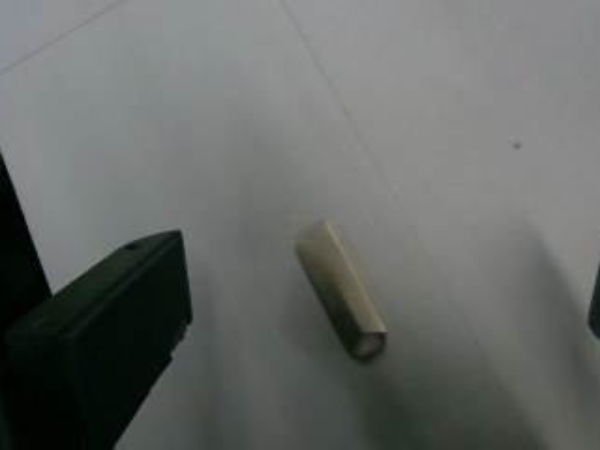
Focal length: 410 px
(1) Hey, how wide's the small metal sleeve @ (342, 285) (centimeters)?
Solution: Maybe 1.3 centimeters.
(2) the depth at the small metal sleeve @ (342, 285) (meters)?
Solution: Roughly 0.114 meters.
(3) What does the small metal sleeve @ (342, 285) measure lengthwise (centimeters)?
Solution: Roughly 4.0 centimeters at its longest.
